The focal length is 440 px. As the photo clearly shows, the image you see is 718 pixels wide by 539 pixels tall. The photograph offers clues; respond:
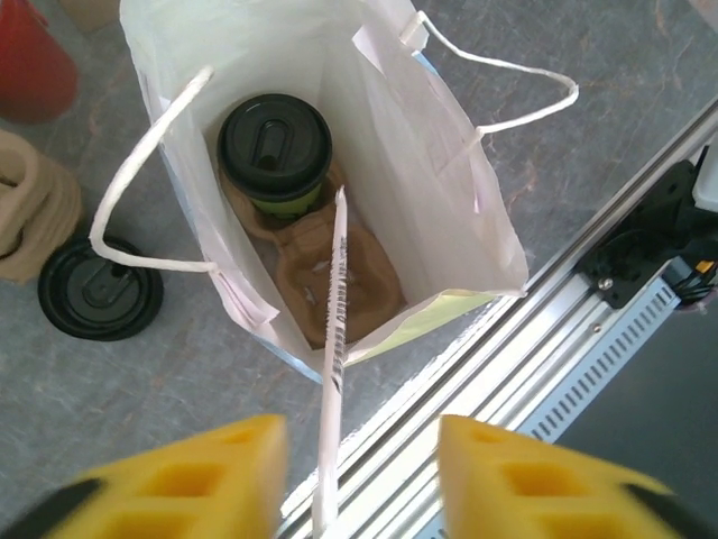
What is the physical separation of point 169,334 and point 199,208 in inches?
10.78

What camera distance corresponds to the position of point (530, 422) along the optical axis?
47.3cm

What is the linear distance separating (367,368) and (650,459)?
0.339 meters

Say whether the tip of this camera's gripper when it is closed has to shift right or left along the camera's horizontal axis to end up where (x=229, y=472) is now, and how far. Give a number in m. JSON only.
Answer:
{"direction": "left", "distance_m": 0.020}

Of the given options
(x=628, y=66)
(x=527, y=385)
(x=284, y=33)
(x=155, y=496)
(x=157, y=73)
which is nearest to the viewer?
(x=155, y=496)

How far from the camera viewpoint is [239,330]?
44.3cm

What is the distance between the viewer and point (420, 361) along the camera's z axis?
1.523 feet

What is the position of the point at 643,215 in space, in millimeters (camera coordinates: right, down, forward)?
(310, -59, 468)

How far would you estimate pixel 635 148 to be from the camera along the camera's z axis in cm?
52.2

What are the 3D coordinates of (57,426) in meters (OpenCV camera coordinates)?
(-0.279, 0.147, 0.413)

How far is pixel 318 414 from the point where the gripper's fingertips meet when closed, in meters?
0.370

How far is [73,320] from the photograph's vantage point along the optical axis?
0.378m

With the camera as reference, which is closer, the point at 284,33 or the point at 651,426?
the point at 284,33

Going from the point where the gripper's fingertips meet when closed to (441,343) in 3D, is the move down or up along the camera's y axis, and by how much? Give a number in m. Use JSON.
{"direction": "down", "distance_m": 0.042}

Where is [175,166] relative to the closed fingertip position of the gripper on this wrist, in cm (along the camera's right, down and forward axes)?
(-7.9, -8.0, 9.8)

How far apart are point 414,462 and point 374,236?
235mm

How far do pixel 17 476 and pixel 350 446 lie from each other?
31.0cm

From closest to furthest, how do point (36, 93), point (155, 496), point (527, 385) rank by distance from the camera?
point (155, 496)
point (36, 93)
point (527, 385)

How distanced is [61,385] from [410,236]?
357 mm

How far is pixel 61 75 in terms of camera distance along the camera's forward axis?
1.373ft

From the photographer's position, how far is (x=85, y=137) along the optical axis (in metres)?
0.441

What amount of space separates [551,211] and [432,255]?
0.834 feet

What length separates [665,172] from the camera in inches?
19.19

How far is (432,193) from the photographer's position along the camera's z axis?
273mm

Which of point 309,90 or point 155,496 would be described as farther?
point 309,90

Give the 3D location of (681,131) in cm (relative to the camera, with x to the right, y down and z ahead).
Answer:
(40.0, -16.9, 53.3)

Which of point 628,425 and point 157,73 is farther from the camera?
point 628,425
